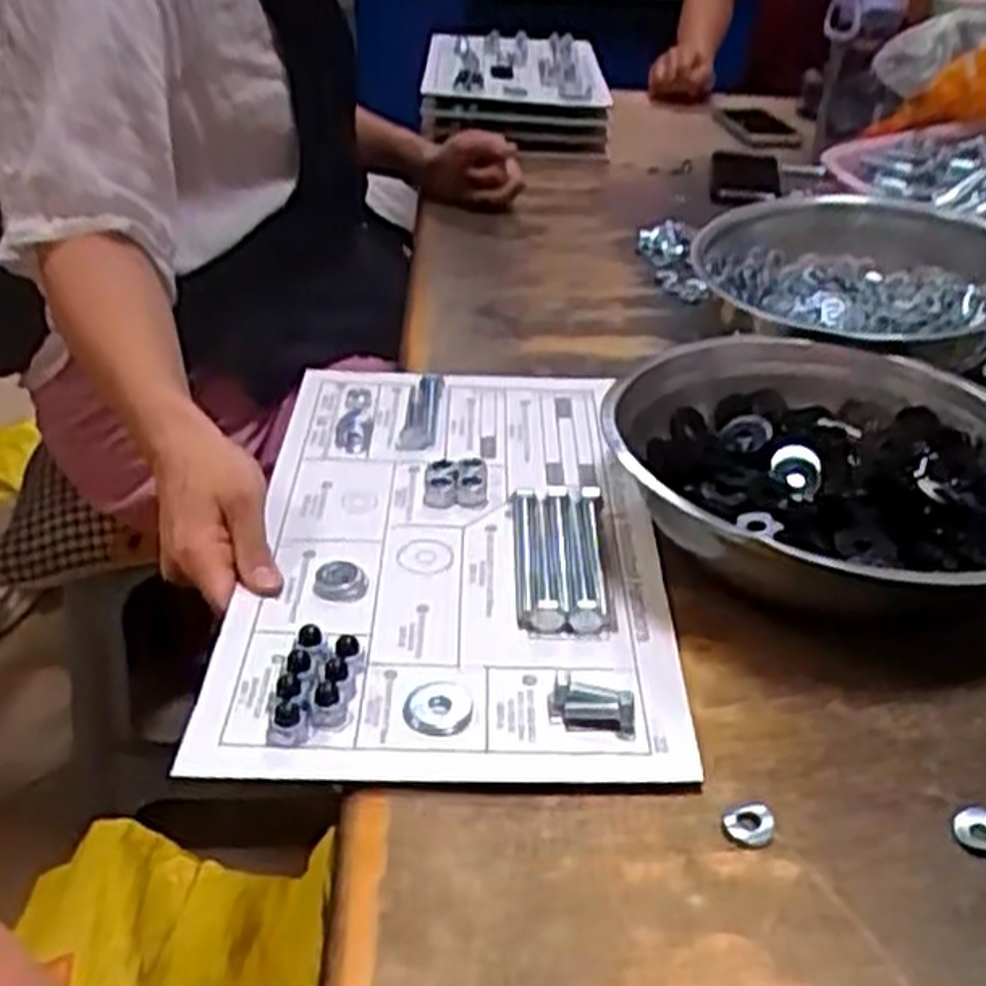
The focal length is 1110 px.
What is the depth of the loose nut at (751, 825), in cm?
46.6
